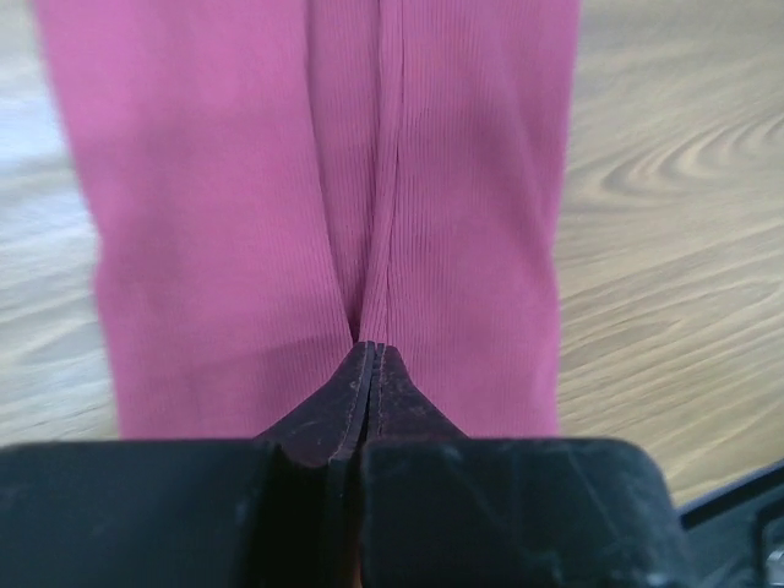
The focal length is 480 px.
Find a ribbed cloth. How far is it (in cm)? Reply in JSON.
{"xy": [316, 177], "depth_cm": 16.5}
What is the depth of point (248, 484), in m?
0.03
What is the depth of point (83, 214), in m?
0.15
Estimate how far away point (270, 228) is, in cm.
16.3
